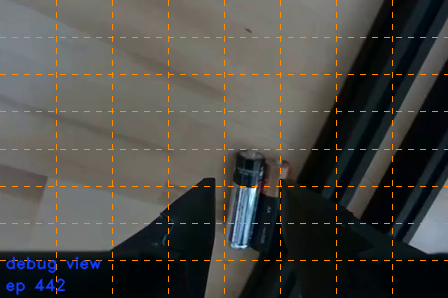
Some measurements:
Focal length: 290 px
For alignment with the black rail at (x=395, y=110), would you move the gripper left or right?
Right
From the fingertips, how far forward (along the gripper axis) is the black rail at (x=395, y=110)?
4.4 cm
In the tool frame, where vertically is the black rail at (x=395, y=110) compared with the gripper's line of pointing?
Up 1.9 cm
